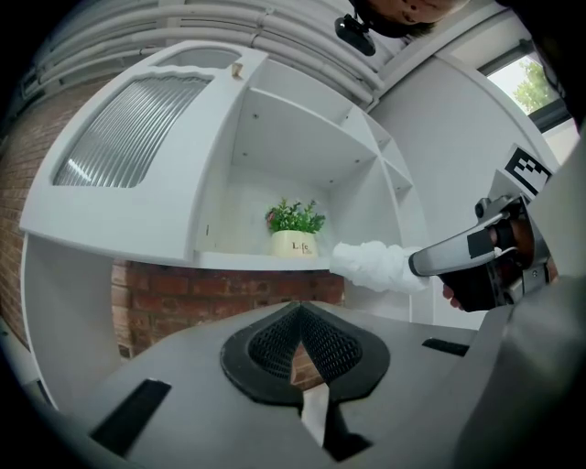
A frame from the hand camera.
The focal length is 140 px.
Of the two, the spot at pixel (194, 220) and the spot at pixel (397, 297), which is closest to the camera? spot at pixel (194, 220)
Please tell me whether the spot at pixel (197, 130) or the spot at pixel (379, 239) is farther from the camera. spot at pixel (379, 239)
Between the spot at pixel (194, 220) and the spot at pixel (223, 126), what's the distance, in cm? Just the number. 12.0
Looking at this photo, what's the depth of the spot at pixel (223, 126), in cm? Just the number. 12.9
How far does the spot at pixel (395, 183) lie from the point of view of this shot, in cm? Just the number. 48.3
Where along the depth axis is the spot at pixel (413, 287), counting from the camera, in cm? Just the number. 10.4
